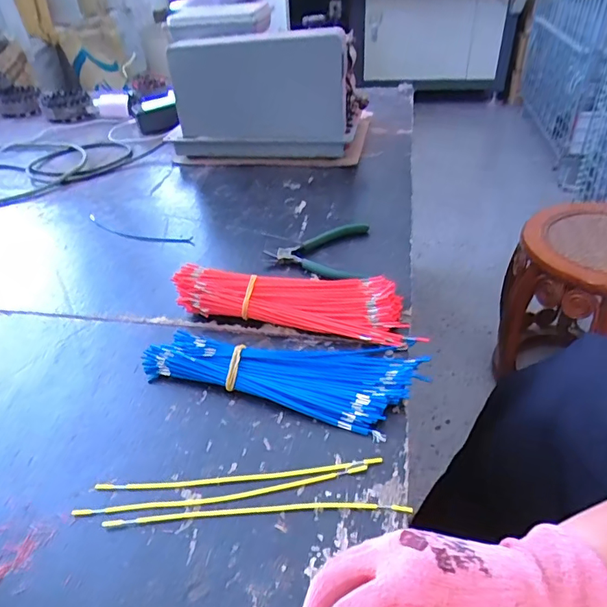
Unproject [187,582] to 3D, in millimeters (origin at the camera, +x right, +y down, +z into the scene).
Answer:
(-79, 191, 331)

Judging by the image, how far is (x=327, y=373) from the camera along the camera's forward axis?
1.486 feet

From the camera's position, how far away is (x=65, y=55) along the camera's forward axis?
1.917m

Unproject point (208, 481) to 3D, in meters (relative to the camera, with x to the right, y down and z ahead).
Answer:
(-0.076, 0.142, 0.388)

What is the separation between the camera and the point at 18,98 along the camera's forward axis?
121.1 cm

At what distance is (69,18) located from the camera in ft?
6.769

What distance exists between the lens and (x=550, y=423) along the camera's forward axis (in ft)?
1.472

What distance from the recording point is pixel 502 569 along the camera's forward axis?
0.235 metres

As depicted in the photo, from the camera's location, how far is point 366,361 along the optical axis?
46.8 cm

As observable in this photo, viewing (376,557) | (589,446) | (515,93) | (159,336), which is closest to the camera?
(376,557)

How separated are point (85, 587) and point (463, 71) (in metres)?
2.459

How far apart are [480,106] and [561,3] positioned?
51.4cm

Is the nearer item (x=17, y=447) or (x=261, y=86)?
(x=17, y=447)

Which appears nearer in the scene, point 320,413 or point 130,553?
point 130,553

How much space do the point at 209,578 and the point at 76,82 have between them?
210.5cm

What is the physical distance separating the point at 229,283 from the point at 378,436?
23.7cm

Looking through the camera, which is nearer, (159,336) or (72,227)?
(159,336)

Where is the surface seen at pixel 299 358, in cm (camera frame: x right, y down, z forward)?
(-0.3, 5.3, 46.7)

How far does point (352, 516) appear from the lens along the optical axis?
1.168ft

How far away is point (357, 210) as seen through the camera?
2.353 ft

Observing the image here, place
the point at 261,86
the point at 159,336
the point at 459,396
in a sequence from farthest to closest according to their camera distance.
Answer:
the point at 459,396
the point at 261,86
the point at 159,336

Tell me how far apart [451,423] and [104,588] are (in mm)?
876

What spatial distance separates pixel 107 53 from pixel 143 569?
2.272 m
